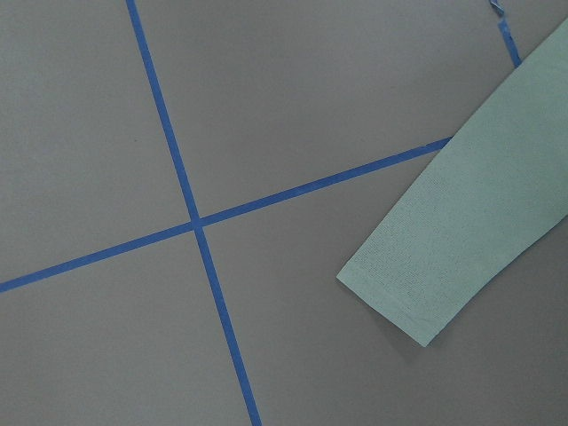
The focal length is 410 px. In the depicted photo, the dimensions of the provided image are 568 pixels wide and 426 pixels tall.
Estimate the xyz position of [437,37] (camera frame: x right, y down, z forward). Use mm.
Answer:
(175, -204, 473)

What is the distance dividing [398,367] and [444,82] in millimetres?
319

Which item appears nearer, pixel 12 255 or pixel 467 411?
pixel 467 411

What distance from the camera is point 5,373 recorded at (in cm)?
45.2

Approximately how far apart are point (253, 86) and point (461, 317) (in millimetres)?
344

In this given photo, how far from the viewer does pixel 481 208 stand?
0.45 m

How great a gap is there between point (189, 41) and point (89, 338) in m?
0.36

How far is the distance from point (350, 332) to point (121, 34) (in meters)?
0.43

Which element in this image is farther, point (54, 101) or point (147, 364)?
point (54, 101)

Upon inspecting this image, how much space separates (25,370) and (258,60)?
43.4cm

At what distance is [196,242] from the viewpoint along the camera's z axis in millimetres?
459

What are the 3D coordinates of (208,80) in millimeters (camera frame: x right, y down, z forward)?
(-88, -156, 477)

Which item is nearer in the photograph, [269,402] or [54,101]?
[269,402]

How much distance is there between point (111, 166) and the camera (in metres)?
0.47

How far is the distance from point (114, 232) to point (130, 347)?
0.13 m

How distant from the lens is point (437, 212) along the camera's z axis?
1.481 feet

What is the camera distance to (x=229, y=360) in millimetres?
445

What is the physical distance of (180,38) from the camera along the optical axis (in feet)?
1.58

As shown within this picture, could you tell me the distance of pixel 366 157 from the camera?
462 mm

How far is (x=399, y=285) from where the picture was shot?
44.3 cm

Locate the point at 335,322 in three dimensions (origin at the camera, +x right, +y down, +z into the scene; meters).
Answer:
(0.055, 0.116, 0.446)
